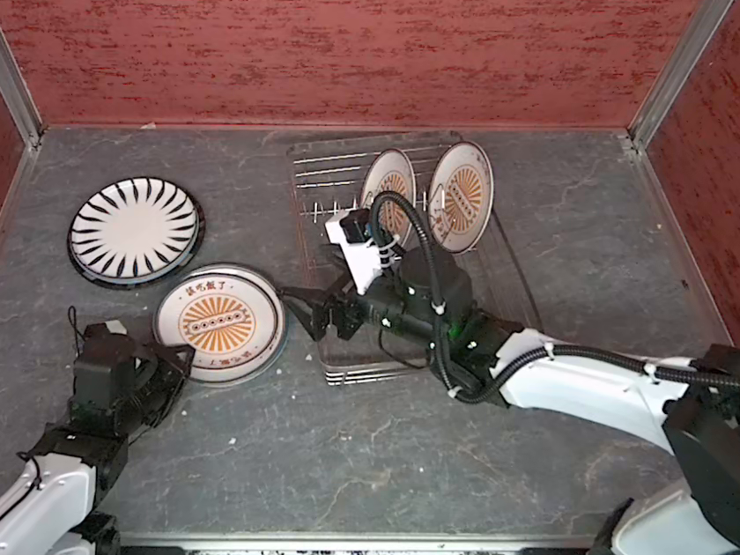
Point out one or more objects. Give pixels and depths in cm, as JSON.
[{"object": "white plate blue rim", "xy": [462, 192], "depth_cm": 103.1}, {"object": "brown rimmed cream plate", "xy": [128, 243], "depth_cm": 103.9}, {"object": "white blue striped plate", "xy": [130, 231], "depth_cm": 106.0}]
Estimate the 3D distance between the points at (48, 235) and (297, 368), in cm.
49.0
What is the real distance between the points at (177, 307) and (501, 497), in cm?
51.6
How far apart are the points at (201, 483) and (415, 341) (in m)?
0.36
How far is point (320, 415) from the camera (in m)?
0.89
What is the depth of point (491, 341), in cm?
65.2
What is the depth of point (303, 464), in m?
0.85
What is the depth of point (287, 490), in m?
0.82
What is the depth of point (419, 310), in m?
0.66
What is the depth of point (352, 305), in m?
0.73
